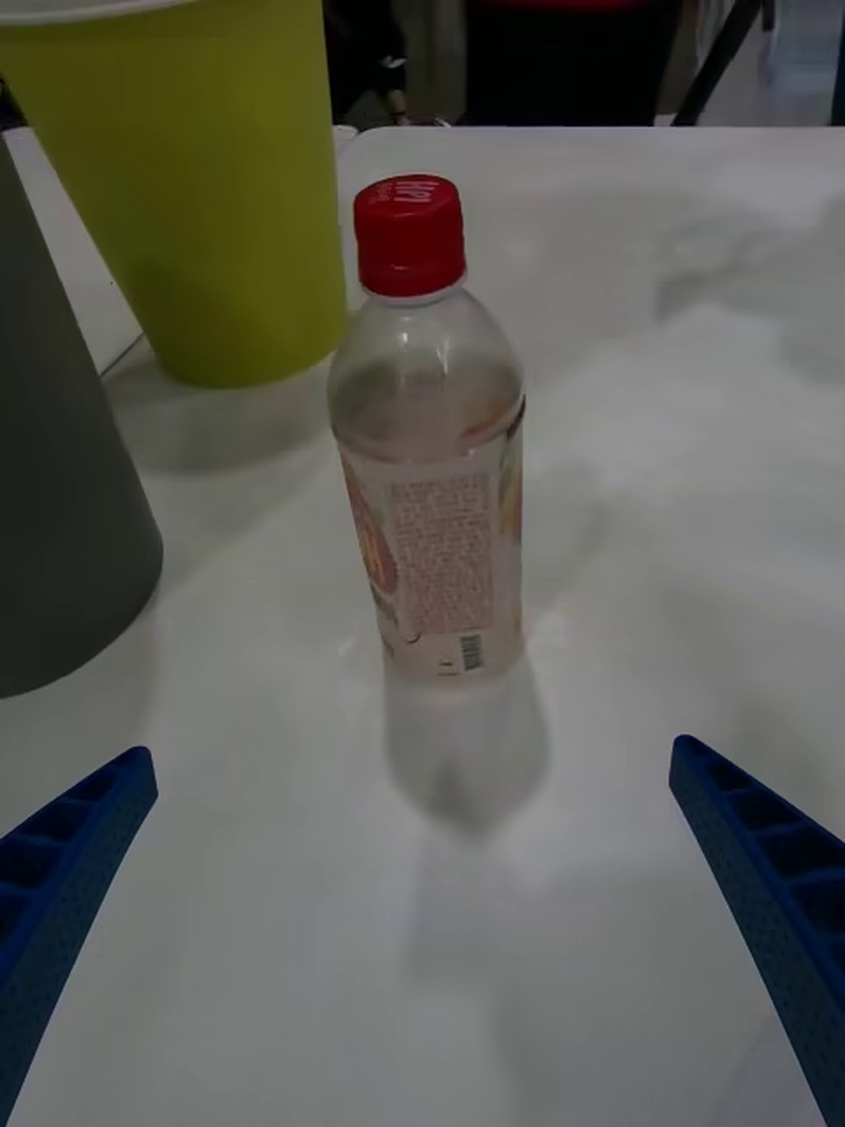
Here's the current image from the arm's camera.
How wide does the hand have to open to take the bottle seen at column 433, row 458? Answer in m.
Around 0.063 metres, I'd say.
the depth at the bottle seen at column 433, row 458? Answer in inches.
Depth: 8.6 inches.
